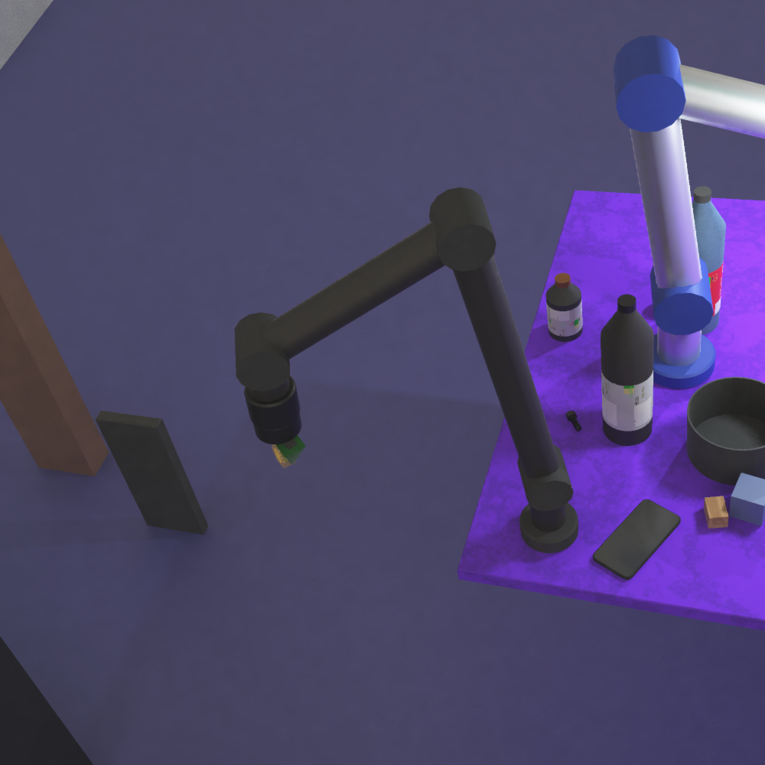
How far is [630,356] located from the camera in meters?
1.89

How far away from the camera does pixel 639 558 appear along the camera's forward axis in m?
1.87

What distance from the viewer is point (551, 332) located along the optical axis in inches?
89.01

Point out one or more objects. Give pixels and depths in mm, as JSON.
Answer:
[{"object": "block", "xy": [748, 499], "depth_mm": 1863}, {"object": "phone", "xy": [636, 538], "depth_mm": 1899}]

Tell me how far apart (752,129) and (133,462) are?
1.90 meters

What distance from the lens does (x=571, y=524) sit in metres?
1.91

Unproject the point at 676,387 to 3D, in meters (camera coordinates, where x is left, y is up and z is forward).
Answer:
(-0.545, -0.009, 2.121)

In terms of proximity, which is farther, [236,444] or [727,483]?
[236,444]

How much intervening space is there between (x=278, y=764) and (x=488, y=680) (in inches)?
21.27

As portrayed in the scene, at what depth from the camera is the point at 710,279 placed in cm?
211.8

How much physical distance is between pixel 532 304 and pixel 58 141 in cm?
232.7

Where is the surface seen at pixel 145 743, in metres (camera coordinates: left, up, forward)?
(0.581, -0.887, 2.809)

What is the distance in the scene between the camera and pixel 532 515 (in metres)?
1.90

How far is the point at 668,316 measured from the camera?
2.01 meters

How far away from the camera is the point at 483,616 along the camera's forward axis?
114.66 inches

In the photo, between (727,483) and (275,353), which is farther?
(727,483)

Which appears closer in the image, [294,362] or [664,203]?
[664,203]

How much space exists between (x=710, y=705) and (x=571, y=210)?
1186 mm
